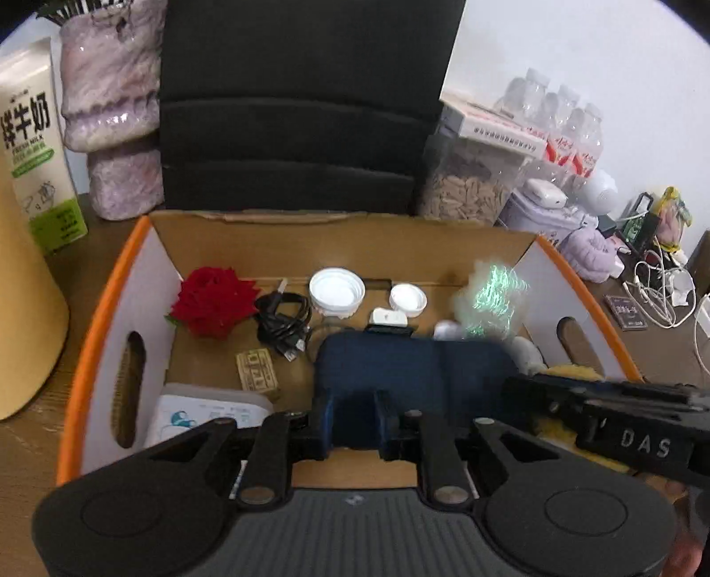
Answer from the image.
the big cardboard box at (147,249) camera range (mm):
177
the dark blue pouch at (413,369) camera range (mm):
185
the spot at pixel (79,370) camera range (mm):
105
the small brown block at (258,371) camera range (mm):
194
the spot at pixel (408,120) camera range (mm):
258
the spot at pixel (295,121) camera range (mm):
250
